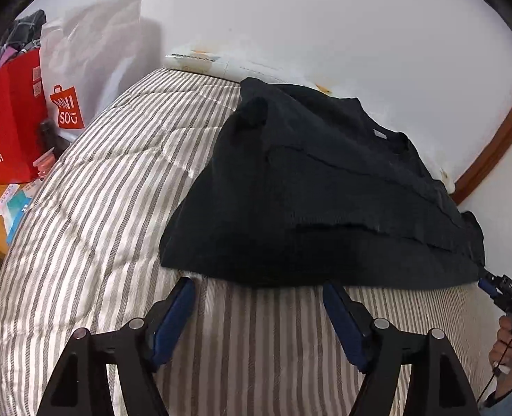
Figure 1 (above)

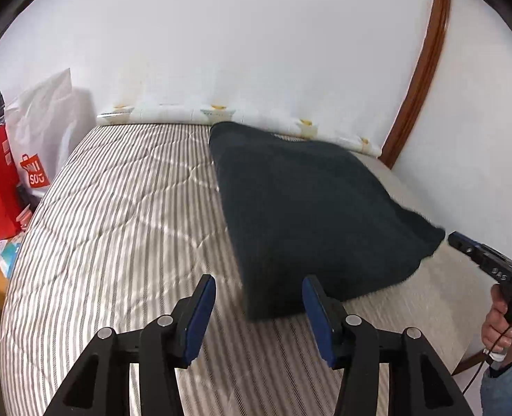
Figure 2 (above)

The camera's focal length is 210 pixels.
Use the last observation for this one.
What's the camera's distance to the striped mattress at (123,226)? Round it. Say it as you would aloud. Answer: twenty-one centimetres
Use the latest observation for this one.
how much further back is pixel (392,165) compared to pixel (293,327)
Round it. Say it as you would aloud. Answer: fifty-six centimetres
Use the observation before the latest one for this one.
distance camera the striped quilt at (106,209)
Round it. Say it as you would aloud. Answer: twelve centimetres
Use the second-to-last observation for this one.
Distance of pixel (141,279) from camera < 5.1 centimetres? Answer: no
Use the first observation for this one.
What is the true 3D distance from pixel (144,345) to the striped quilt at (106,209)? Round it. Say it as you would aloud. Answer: ten centimetres
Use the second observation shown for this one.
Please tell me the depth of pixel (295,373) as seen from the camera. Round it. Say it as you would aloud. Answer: fourteen centimetres
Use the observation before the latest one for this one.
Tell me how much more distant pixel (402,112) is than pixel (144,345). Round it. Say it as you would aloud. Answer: thirty-three centimetres
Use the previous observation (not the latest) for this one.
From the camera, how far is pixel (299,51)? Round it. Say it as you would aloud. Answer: thirty-two centimetres
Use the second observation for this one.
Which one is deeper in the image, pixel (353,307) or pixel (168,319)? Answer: pixel (353,307)
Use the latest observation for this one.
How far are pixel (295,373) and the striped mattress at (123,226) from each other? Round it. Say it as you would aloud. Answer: twenty-three centimetres
